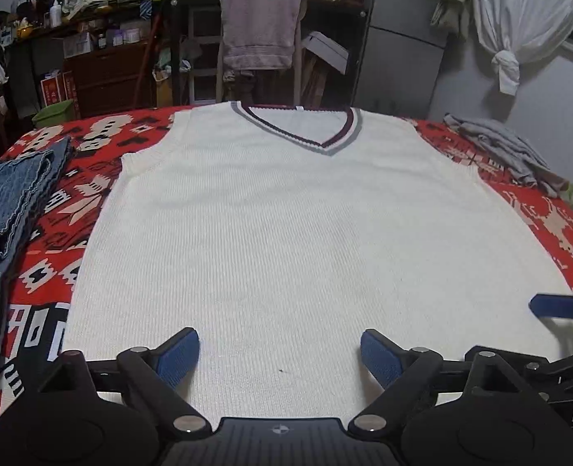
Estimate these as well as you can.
Q1. Ranking point (365, 262) and point (317, 136) by distance from the camera, which comes out farther?
A1. point (317, 136)

Q2. Ranking point (265, 321) and point (350, 182) by distance from the camera, which comes out farther?
A2. point (350, 182)

Q3. Ranking point (117, 313) and point (264, 50) by distance from the camera, which comes out farther?
A3. point (264, 50)

Q4. I want to know how far point (93, 232) is from the camera. (Unit: centimeters) Leave out the unit.
A4. 20.0

